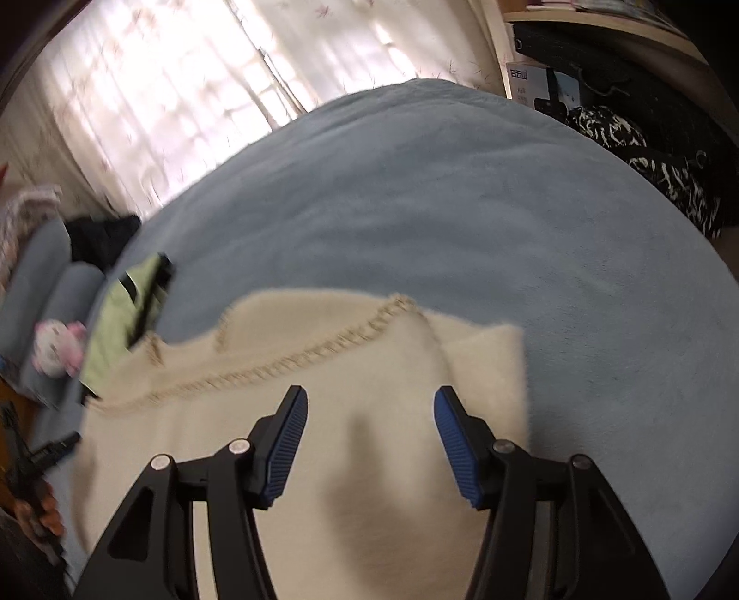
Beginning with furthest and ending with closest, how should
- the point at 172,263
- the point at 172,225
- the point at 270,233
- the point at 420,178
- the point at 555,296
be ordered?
the point at 172,225
the point at 172,263
the point at 270,233
the point at 420,178
the point at 555,296

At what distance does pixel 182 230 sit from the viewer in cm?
56.5

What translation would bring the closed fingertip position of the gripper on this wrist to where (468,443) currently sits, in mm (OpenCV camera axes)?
(28, 1, -55)

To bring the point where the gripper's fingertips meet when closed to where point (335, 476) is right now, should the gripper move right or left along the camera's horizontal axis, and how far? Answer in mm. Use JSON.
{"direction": "left", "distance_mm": 20}

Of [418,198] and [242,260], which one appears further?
[242,260]

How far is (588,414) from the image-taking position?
13.0cm

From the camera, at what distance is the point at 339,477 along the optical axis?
137 millimetres

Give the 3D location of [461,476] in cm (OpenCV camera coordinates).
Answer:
(2.8, 4.9, 7.3)

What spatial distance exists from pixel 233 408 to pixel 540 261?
0.275 m

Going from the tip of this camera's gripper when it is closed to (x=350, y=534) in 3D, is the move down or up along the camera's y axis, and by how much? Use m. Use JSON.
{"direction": "down", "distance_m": 0.082}

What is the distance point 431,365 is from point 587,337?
0.399ft

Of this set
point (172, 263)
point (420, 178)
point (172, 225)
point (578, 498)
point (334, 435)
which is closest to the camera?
point (578, 498)

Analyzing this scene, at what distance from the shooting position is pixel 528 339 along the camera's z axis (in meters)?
0.175

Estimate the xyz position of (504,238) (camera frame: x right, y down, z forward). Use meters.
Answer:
(0.124, -0.072, 0.234)

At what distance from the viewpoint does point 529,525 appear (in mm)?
42

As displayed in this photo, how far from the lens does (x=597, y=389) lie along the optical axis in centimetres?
13.5

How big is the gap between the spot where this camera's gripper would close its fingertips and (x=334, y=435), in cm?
4.2

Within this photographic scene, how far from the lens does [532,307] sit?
187 millimetres

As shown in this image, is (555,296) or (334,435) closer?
(334,435)

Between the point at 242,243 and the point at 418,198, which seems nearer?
the point at 418,198

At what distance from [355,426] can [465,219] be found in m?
0.225

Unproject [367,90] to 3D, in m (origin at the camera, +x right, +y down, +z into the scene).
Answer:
(-0.009, -0.801, 0.761)

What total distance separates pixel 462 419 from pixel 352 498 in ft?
0.283

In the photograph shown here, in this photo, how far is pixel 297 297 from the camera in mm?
236

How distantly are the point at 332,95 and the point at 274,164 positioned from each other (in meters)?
0.578

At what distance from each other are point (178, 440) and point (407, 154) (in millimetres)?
467

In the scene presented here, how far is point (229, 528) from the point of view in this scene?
0.042 metres
